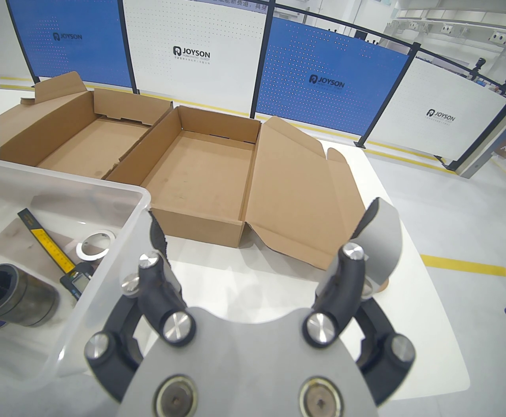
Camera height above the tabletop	27.7 cm
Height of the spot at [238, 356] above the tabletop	21.1 cm
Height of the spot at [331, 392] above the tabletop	21.6 cm
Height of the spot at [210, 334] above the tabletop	20.8 cm
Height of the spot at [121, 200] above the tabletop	7.5 cm
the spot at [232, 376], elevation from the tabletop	21.1 cm
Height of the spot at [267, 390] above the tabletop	21.3 cm
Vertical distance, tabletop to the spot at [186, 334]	20.9 cm
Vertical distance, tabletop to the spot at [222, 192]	0.0 cm
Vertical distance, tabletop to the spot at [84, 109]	4.2 cm
